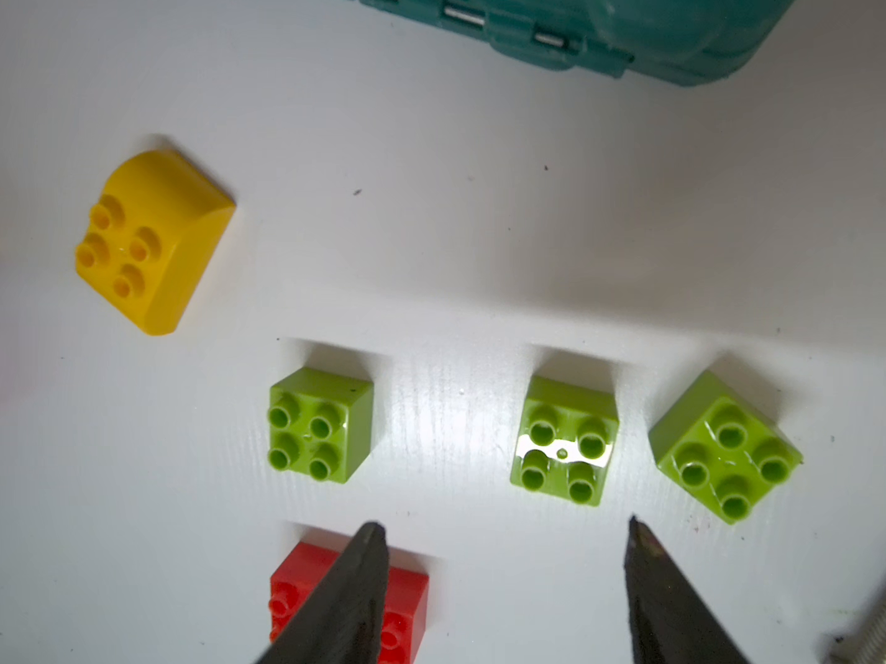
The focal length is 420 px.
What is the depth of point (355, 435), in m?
0.16
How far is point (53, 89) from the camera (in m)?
0.16
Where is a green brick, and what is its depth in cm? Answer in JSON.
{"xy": [565, 446], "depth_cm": 14.0}
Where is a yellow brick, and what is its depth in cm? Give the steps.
Position in the image: (156, 240)
Opposite edges: (114, 306), (188, 160)
Apparent size = sqrt((188 - 114)^2 + (306 - 160)^2) = 164 px
Actual size ≈ 5.6 cm
Distance from the camera = focal length * actual size / apparent size = 420 * 5.6 / 164 = 14.3 cm
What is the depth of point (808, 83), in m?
0.12
